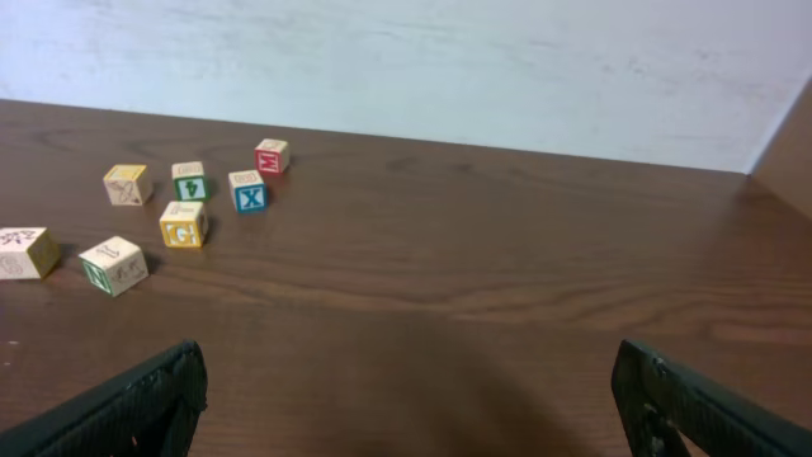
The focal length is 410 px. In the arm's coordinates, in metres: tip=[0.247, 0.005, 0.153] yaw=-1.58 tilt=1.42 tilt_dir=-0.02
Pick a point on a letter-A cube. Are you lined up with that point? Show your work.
Letter-A cube: pixel (29, 249)
Spot straight below the gripper: below the image
Error right in the image ≈ -0.271 m
Error up in the image ≈ 0.182 m
Image right, in the arm's axes = (cos(yaw), sin(yaw)) = (cos(-1.58), sin(-1.58)) = (-0.009, -1.000)
Image up, in the arm's axes = (-sin(yaw), cos(yaw)) = (1.000, -0.009)
Move = error right × image right + error up × image up = -0.271 × (-0.009, -1.000) + 0.182 × (1.000, -0.009) = (0.184, 0.269) m
Goal = tip + move = (0.247, 0.005) + (0.184, 0.269) = (0.431, 0.274) m
Distance to move = √(0.184² + 0.269²) = 0.326 m
Lined up (within 0.02 m)? 0.326 ≥ 0.02, so no
